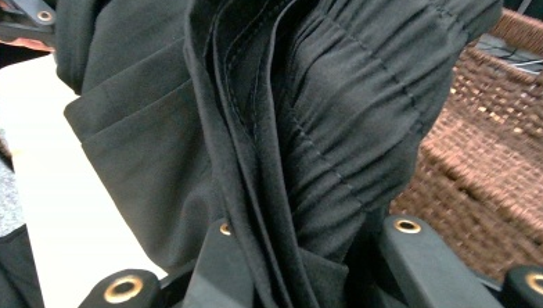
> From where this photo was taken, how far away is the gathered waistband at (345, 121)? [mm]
That's 67 mm.
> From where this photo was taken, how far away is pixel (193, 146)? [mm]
That's 118 mm.
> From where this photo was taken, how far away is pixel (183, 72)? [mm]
That's 125 mm.
